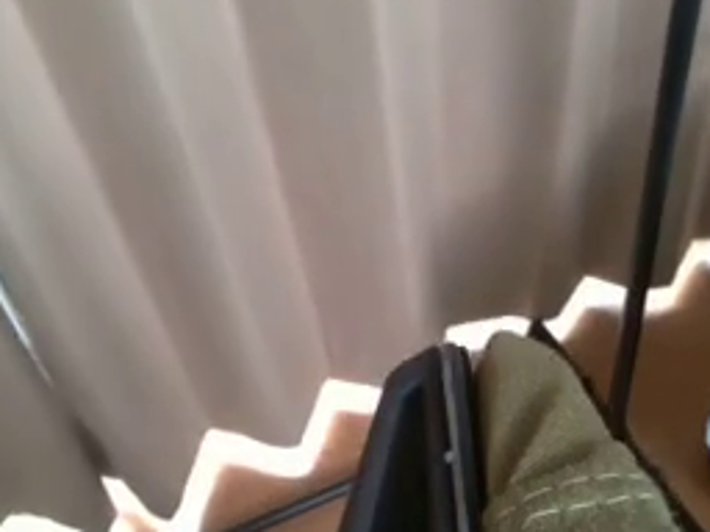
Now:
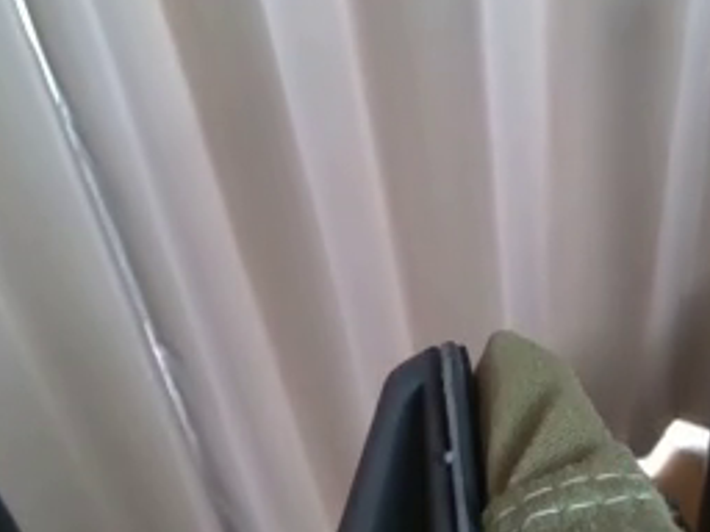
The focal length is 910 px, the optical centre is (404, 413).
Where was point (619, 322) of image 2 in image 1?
[524, 164]
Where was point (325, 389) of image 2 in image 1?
[176, 248]
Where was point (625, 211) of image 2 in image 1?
[529, 26]
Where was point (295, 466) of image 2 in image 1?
[150, 341]
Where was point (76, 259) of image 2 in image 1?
out of view
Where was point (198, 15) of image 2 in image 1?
out of view
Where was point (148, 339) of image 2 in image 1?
out of view
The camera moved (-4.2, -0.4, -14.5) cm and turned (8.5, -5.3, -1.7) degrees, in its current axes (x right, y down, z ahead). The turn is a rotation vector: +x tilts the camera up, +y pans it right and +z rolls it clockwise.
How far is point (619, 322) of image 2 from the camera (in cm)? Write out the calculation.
Match in image 1: (524, 164)
Lens distortion: small
Without the rotation = (524, 164) rotated by (-8.5, 5.3, 1.7) degrees = (612, 306)
Parallax in y = 306 - 322 = -16 px
Pixels from centre = 306 - 413 = -107 px
Depth = (focal length × move down - pixels from centre × move ahead) / parallax = (910 × (-0.4) - (-107) × (-14.5)) / (-16) = (-364 - 1551.5) / (-16) = -1915.5 / (-16) = 119.7 cm
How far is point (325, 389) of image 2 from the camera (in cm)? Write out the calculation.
Match in image 1: (176, 248)
Lens distortion: small
Without the rotation = (176, 248) rotated by (-8.5, 5.3, 1.7) degrees = (270, 381)
Parallax in x = 270 - 325 = -55 px
Pixels from centre = 270 - 404 = -134 px
Depth = (focal length × move right - pixels from centre × move ahead) / parallax = (910 × (-4.2) - (-134) × (-14.5)) / (-55) = (-3822 - 1943) / (-55) = -5765 / (-55) = 104.8 cm
